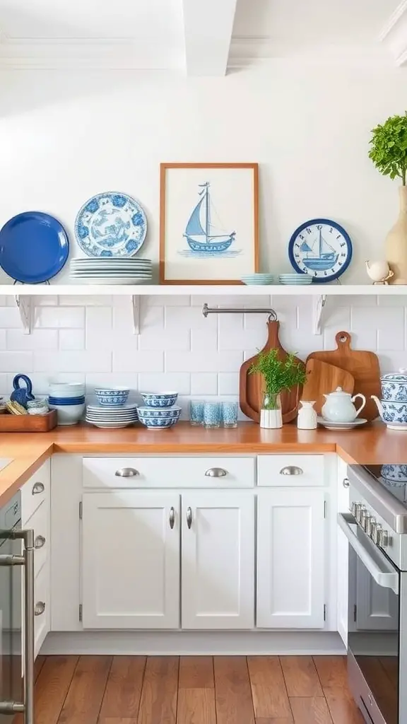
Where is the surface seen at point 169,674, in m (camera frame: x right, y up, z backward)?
(-0.13, -1.17, -2.89)

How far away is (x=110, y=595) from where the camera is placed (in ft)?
9.87

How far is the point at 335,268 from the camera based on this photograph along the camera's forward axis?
11.7 ft

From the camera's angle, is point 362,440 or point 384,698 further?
point 362,440

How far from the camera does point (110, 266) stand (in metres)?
3.30

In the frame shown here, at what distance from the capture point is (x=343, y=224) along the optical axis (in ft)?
11.7

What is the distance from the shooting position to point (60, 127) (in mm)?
3543

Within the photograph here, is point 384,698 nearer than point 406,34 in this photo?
Yes

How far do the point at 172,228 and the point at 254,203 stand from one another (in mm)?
393

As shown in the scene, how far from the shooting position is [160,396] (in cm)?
338

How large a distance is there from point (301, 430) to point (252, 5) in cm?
173

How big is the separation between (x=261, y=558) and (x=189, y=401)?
34.8 inches

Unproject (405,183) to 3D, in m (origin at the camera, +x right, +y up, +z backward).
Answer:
(0.92, 0.81, -3.52)

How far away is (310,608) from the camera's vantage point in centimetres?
302

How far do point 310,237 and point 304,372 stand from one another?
2.06ft

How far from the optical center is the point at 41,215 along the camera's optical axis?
354cm

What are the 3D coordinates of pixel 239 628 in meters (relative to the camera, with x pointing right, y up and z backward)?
(0.14, -1.04, -3.02)

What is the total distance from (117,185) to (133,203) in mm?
113

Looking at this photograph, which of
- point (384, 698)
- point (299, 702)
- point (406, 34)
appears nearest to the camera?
point (384, 698)

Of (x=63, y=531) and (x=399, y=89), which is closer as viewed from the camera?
(x=63, y=531)

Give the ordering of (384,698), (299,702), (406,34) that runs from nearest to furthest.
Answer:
1. (384,698)
2. (299,702)
3. (406,34)

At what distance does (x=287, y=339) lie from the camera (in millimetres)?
3617

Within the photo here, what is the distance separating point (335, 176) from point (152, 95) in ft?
3.03
